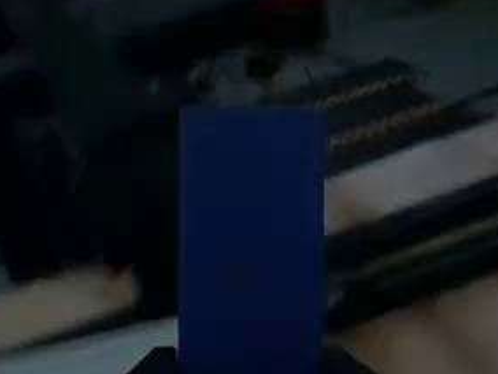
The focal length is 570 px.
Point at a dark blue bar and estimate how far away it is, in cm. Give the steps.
Pixel: (251, 306)
Endpoints: (179, 326), (321, 328)
Size in the image = sqrt((321 - 179)^2 + (328 - 326)^2) = 142 px
Real size: about 2.2 cm
Depth = focal length * real size / size in the image = 570 * 2.2 / 142 = 8.8 cm
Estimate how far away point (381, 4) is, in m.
3.995
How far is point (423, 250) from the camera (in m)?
0.359
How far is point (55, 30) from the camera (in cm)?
34.5
